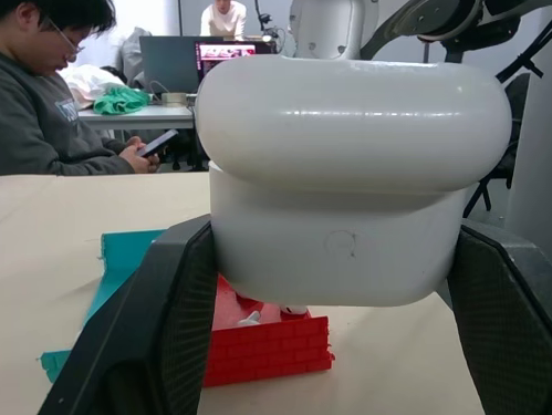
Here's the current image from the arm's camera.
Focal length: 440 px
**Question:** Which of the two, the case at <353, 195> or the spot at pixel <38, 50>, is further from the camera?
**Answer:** The spot at pixel <38, 50> sits farther back.

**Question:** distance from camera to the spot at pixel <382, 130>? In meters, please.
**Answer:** 0.069 meters, roughly.

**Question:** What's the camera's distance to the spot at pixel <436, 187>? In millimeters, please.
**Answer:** 73 millimeters.

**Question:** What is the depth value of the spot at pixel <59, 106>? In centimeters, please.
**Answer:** I'd say 92.3 centimeters.

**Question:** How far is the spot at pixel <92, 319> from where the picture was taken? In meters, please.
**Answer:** It's 0.066 meters away.

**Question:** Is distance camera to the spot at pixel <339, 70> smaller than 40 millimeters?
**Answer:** no

